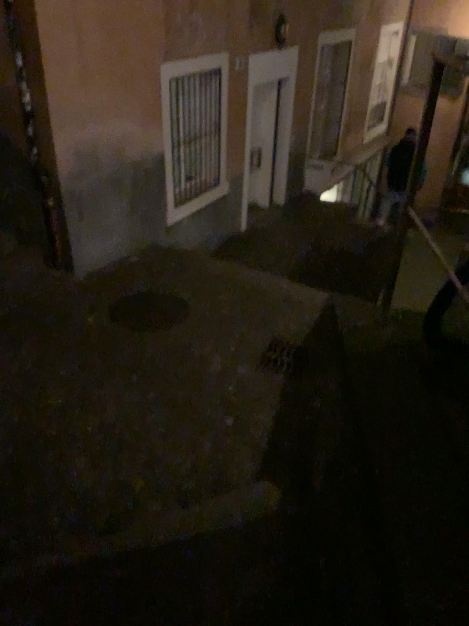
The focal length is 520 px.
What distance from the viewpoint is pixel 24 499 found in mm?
2924

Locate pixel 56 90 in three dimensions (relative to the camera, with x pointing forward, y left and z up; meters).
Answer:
(4.52, 1.54, 1.87)

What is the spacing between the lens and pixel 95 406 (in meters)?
3.65

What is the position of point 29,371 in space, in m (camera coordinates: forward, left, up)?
(3.95, 1.55, -0.50)

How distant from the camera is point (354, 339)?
185cm

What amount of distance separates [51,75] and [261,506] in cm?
384

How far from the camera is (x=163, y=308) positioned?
4.92 meters

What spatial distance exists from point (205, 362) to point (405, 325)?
2.44m

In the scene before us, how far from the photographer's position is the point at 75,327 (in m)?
4.52

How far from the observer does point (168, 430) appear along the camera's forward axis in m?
3.46

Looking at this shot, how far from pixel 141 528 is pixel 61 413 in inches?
47.1

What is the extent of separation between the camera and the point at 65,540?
2.63m

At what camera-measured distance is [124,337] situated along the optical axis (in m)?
4.42

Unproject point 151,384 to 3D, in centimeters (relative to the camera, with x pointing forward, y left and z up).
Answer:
(390, 61, -58)

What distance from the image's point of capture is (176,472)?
3.13m

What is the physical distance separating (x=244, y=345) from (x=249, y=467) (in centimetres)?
143
